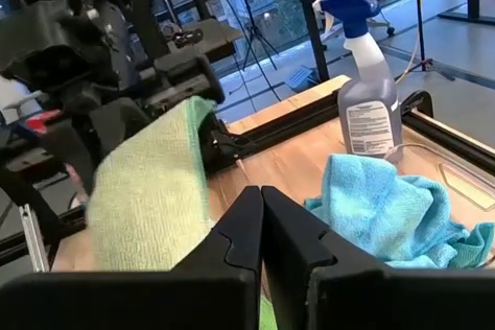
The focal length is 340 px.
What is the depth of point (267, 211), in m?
0.086
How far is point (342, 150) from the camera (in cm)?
63.7
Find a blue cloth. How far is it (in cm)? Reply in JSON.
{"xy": [384, 209], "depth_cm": 32.6}
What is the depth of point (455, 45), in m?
2.672
